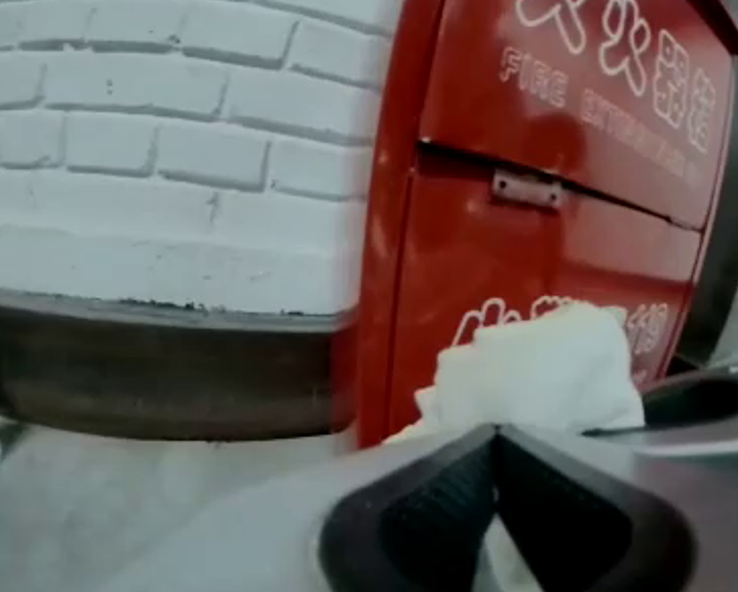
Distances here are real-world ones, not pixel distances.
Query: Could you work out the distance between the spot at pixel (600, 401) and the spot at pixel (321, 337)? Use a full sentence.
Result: In the real scene, the spot at pixel (600, 401) and the spot at pixel (321, 337) are separated by 30.6 centimeters, point to point.
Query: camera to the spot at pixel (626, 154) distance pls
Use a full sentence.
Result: The distance from the camera to the spot at pixel (626, 154) is 13.3 centimeters.
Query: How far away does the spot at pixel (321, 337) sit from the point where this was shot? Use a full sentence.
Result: The distance from the camera to the spot at pixel (321, 337) is 36.4 centimeters.
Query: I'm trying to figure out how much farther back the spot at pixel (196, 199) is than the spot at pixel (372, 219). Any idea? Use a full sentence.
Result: The camera's distance to the spot at pixel (196, 199) is greater than its distance to the spot at pixel (372, 219) by 19.9 centimeters.
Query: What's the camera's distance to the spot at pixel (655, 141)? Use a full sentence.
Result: Measured from the camera, the spot at pixel (655, 141) is 13.3 centimeters away.
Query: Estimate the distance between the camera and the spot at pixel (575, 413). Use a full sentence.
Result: From where the picture was taken, the spot at pixel (575, 413) is about 9.1 centimeters away.
